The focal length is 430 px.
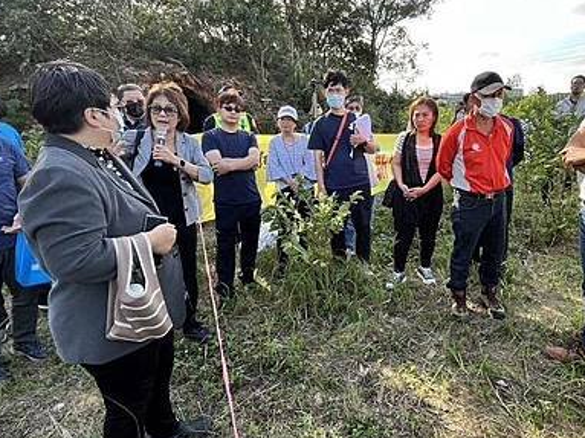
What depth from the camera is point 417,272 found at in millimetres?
4176

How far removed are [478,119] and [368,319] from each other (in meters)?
1.74

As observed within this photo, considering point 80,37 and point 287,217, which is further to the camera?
point 80,37

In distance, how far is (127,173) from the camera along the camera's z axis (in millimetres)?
1869

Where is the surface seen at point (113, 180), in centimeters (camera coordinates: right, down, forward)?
(-67, -15, 170)

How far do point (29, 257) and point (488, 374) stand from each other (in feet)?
10.2

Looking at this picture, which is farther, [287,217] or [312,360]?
[287,217]

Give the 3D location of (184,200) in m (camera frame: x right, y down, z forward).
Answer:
(-0.75, -0.13, 3.14)

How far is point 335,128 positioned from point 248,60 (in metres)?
10.7

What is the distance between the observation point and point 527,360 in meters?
2.76

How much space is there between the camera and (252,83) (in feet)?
42.2

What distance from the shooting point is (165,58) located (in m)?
11.5

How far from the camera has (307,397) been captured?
2.58 metres

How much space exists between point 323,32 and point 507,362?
18.5m

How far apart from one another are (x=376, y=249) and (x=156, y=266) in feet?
11.0

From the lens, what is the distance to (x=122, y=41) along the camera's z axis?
10375 mm

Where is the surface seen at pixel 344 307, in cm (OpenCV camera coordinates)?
(44, 72, 348)

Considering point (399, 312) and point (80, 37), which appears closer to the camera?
point (399, 312)

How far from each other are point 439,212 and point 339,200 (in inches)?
35.8

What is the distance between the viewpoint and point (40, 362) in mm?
3189

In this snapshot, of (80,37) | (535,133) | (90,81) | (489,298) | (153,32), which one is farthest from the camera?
(153,32)

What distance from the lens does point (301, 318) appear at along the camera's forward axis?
343cm

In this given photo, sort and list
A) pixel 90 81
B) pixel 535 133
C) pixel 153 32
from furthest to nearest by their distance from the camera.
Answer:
1. pixel 153 32
2. pixel 535 133
3. pixel 90 81
